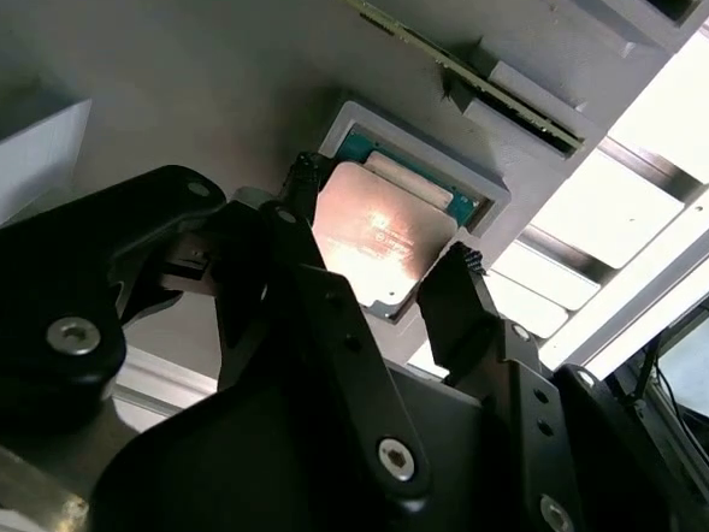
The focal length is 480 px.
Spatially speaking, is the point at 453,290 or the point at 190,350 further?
the point at 190,350

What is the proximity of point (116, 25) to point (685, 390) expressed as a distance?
4.774 ft

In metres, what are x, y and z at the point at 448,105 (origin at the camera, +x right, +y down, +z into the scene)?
(0.028, -0.047, 0.140)

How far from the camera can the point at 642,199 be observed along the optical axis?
16.4 cm

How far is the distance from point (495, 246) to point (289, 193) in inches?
3.10

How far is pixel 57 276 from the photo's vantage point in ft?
0.23

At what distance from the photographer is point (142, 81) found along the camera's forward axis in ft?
0.46

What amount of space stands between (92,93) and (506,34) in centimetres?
12.2

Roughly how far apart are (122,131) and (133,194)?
0.220ft

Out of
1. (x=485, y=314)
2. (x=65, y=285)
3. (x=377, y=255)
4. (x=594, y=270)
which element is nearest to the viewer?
(x=65, y=285)

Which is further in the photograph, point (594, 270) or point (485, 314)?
point (594, 270)

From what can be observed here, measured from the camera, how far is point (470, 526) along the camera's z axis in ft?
0.21

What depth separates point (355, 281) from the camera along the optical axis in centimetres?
15.8

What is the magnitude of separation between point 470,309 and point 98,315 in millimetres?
93

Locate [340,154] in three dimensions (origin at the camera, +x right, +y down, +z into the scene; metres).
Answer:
(-0.004, -0.032, 0.138)

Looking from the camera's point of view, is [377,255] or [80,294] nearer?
[80,294]

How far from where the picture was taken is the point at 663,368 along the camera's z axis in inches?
45.97

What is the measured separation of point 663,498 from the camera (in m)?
0.08

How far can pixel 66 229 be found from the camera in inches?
3.08

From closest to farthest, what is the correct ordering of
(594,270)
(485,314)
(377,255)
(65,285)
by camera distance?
1. (65,285)
2. (485,314)
3. (377,255)
4. (594,270)

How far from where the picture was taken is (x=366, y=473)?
0.06m

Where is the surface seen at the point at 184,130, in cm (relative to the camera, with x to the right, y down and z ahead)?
(-5.3, -4.2, 14.7)

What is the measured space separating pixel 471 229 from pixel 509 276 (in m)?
0.04
